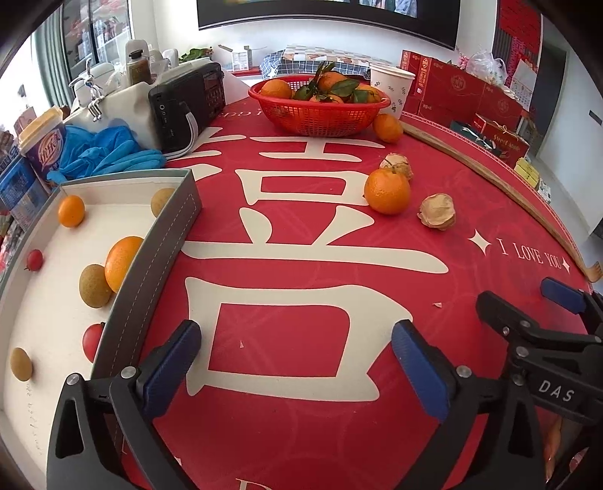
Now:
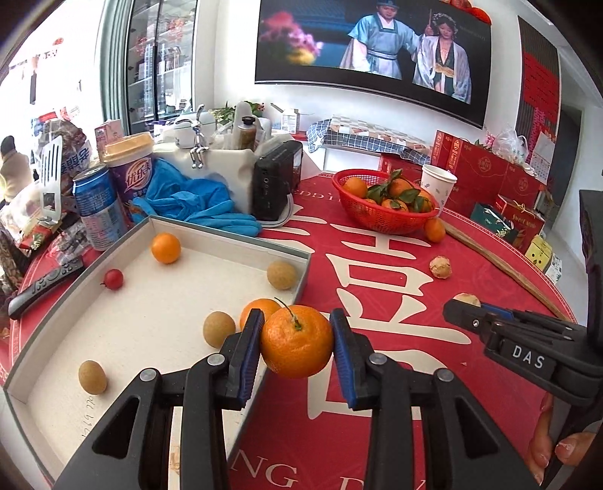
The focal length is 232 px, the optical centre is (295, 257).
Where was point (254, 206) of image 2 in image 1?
[160, 140]
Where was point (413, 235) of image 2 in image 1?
[359, 137]
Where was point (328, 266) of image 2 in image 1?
[235, 184]
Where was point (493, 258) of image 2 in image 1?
[472, 164]
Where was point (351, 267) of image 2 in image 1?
[265, 179]
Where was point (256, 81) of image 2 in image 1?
[201, 27]
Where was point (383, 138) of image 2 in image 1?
[344, 61]
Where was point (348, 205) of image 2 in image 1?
[269, 111]
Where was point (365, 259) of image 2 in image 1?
[287, 168]
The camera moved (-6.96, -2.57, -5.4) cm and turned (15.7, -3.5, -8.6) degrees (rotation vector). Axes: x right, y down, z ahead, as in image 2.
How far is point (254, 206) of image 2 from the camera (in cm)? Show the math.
Same point in image 1: (160, 140)
Lens distortion: too large to triangulate
Depth by eye ~ 30.2 cm
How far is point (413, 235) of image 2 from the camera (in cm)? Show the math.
Same point in image 1: (359, 137)
Lens distortion: too large to triangulate
Depth by eye ~ 31.8 cm
